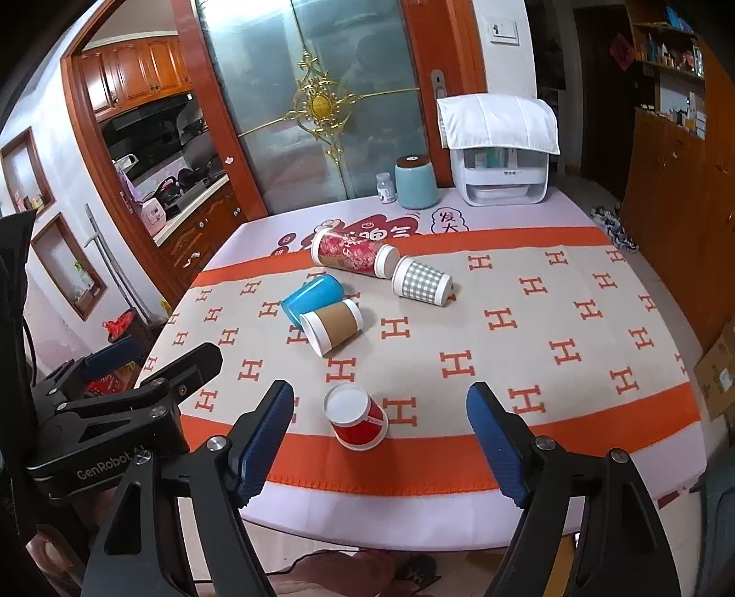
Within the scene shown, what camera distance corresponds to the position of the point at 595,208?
1.808 m

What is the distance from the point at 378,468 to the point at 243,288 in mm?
520

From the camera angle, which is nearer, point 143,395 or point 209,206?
point 143,395

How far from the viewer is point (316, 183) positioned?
86.2 centimetres

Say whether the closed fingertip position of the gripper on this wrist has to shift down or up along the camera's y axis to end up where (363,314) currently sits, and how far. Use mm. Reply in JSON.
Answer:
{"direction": "up", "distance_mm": 38}

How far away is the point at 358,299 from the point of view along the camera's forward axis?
0.516 metres

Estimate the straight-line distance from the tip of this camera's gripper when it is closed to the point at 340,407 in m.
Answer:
0.183

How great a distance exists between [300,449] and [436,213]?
61.8 centimetres

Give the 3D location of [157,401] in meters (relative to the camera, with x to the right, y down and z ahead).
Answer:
(-0.090, 0.034, 0.083)

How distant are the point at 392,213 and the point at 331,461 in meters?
0.618

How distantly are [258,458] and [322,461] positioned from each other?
0.278m

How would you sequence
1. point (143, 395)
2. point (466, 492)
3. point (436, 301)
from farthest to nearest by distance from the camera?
point (436, 301)
point (466, 492)
point (143, 395)

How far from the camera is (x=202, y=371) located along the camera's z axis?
120mm

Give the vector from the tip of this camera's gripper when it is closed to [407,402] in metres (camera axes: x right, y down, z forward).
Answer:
(0.036, 0.079, 0.233)

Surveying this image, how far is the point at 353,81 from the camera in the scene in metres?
0.599

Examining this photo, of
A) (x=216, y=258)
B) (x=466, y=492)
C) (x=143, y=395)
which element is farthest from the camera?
(x=216, y=258)

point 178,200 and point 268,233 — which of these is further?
point 178,200

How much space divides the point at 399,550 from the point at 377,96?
986 millimetres

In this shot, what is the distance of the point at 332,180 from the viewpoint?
85.4 cm

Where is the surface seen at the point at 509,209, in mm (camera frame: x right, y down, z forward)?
(337, -276, 646)

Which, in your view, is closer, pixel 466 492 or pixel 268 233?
pixel 466 492

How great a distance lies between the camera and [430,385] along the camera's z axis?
0.373m

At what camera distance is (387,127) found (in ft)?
2.338

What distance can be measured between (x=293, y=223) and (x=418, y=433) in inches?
28.35

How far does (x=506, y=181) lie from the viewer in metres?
0.595

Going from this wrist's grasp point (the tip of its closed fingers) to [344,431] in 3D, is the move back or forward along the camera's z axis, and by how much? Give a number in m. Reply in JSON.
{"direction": "forward", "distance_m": 0.167}

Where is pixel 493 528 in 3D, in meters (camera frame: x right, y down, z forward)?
(0.125, 0.235, 0.227)
